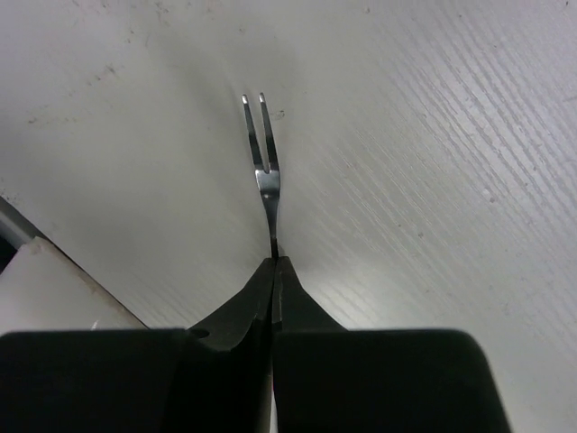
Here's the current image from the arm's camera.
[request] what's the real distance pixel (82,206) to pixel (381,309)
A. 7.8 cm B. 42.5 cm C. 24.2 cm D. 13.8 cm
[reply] D. 13.8 cm
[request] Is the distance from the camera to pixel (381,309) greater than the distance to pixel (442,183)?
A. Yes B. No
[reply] A. Yes
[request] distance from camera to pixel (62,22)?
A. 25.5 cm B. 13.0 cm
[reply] B. 13.0 cm
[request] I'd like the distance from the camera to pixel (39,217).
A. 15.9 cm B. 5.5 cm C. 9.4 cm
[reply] A. 15.9 cm
